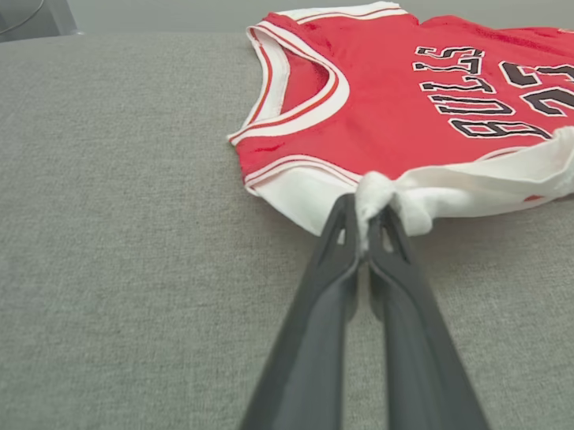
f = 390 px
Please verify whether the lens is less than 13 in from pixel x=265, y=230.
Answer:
yes
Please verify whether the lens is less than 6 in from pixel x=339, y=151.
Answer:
no
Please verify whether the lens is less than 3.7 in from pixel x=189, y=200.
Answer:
no
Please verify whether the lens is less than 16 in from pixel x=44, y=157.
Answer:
yes
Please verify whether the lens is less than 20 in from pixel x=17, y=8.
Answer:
no
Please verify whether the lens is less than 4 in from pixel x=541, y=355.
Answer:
no
